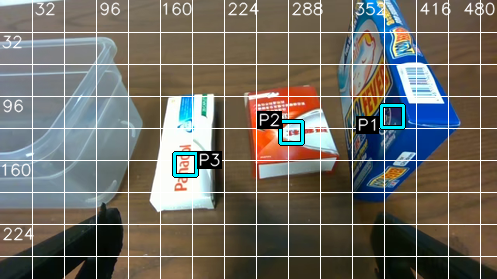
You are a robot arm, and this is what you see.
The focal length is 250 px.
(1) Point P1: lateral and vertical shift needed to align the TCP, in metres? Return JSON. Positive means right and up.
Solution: {"right_m": 0.090, "up_m": 0.019}
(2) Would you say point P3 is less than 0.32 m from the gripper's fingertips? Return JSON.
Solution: {"answer": true}
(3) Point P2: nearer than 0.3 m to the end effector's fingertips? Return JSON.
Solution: {"answer": true}
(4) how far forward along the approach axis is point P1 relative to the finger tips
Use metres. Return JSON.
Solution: {"answer_m": 0.075}
